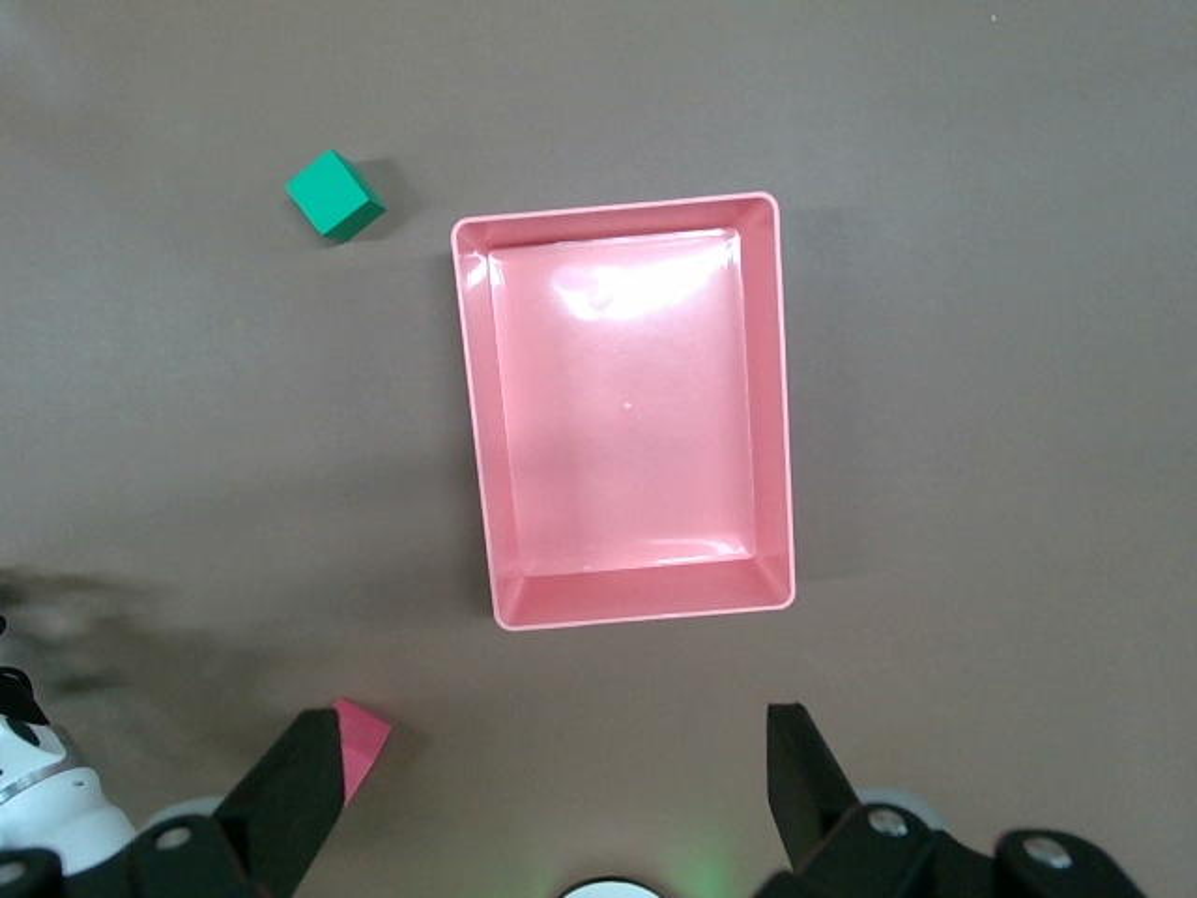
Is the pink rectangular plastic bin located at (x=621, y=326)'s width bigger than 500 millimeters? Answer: No.
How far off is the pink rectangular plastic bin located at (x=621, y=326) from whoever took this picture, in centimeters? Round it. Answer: The depth is 63 centimeters.
